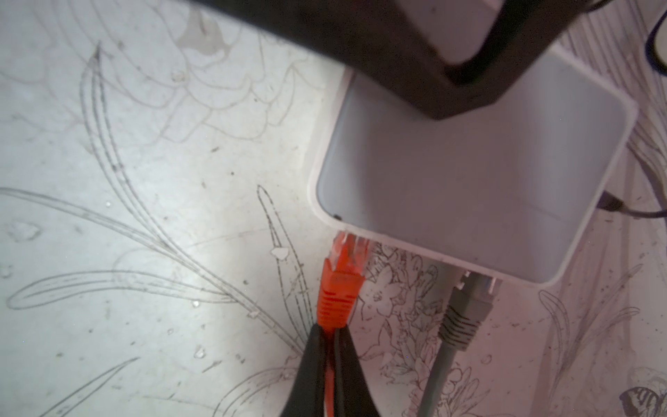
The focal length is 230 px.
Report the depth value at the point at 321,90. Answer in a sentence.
I'd say 0.08 metres.
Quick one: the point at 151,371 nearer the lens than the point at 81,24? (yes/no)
No
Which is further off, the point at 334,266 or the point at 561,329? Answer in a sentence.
The point at 561,329 is further away.
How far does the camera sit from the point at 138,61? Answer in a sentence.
I'd estimate 0.07 metres.
